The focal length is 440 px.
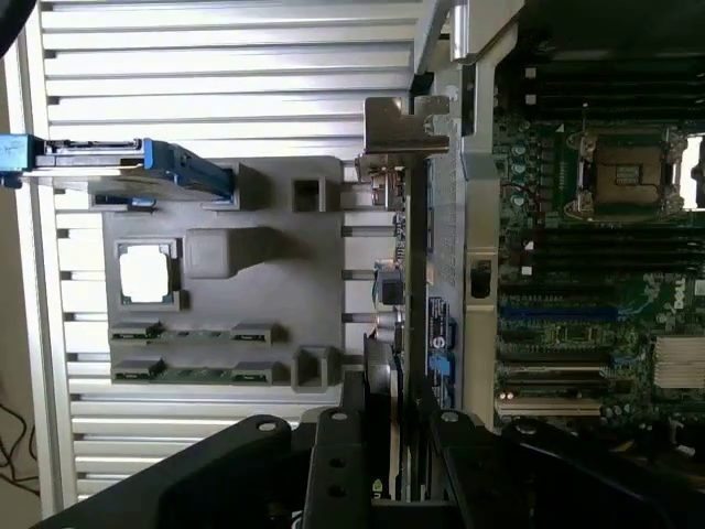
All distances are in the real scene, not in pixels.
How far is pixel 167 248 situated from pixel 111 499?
1.093 feet

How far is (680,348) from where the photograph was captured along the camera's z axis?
359mm

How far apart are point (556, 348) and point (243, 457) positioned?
345 millimetres

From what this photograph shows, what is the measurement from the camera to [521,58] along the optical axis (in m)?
0.342

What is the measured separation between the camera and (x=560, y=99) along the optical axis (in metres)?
0.348

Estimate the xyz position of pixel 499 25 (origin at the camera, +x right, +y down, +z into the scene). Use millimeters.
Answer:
(72, -119, 209)

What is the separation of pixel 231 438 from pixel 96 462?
42.4 centimetres

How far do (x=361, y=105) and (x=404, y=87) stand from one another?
0.040 meters

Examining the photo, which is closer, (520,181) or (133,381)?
(520,181)

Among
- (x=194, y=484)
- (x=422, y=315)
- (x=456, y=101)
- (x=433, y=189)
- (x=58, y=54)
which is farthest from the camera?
(x=58, y=54)

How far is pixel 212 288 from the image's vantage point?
39.3 cm

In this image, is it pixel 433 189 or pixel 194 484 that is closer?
pixel 194 484

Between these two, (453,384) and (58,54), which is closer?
(453,384)

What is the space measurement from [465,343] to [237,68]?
0.310 metres

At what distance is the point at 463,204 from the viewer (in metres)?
0.220

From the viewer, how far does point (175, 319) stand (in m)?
0.397

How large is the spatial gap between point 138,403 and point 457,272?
1.124ft

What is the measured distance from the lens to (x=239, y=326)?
0.384 metres

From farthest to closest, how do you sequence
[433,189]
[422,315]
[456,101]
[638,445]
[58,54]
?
[58,54] → [638,445] → [433,189] → [456,101] → [422,315]

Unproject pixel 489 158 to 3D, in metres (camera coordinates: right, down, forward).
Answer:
(0.072, -0.058, 0.225)

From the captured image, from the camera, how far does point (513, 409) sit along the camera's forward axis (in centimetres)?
37.1

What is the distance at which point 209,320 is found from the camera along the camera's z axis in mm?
396

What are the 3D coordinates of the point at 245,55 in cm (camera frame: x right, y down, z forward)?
(-9.4, -18.8, 37.8)
